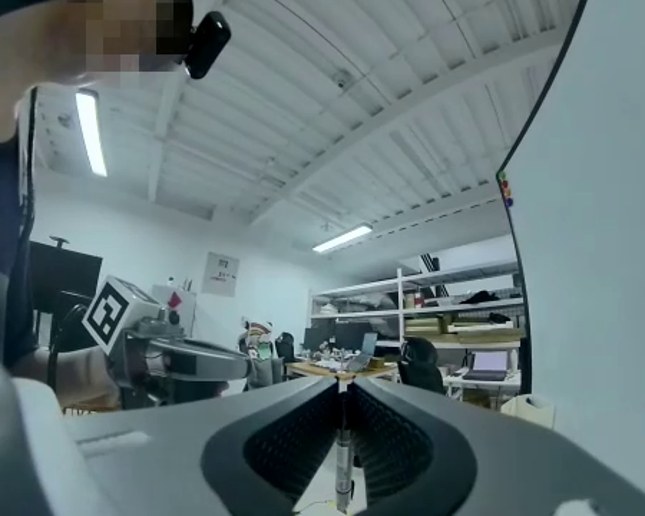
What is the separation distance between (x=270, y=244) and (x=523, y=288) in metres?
3.359

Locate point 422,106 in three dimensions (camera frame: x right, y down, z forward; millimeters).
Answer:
(672, -1078, 1268)

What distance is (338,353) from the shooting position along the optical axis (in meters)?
2.566

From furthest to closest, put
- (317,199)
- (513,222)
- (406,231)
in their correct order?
1. (406,231)
2. (317,199)
3. (513,222)

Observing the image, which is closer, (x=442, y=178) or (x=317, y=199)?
(x=442, y=178)

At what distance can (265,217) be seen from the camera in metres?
2.964

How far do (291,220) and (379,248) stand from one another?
1.573 m

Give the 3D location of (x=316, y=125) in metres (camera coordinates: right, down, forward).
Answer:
(-0.073, -1.163, 1.763)

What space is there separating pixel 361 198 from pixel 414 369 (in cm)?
219.9

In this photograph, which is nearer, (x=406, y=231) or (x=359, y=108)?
(x=359, y=108)

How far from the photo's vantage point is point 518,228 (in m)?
0.509

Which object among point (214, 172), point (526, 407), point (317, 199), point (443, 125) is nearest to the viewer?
point (526, 407)

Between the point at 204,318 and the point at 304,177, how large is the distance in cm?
212.0

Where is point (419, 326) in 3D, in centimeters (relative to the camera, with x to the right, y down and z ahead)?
(110.7, 78.2, 226.7)

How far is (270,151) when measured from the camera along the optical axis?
82.22 inches

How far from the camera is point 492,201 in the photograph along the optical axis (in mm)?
2381

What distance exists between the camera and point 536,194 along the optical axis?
40.7 cm

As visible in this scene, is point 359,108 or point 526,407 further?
point 359,108

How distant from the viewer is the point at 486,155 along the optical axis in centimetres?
172.8

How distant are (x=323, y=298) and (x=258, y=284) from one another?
126.1cm

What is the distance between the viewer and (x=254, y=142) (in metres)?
1.980

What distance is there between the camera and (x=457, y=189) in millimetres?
2323

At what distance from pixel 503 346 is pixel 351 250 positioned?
3051mm
